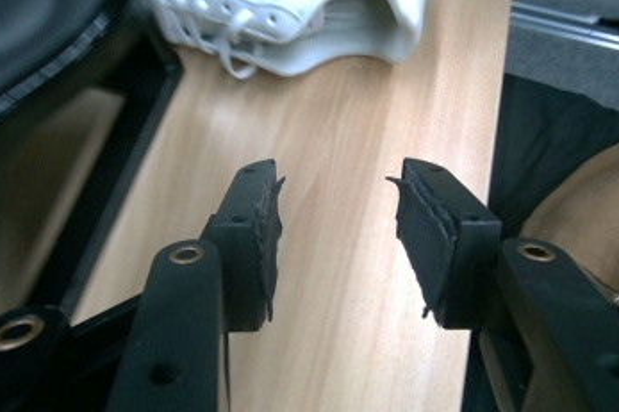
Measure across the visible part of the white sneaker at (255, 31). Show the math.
Physical span ≈ 17.9 cm
Edges: (163, 31), (420, 31)
Apparent span = 420 - 163 = 257 px
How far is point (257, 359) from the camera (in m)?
0.24
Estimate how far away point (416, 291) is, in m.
0.26
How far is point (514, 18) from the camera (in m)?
1.00
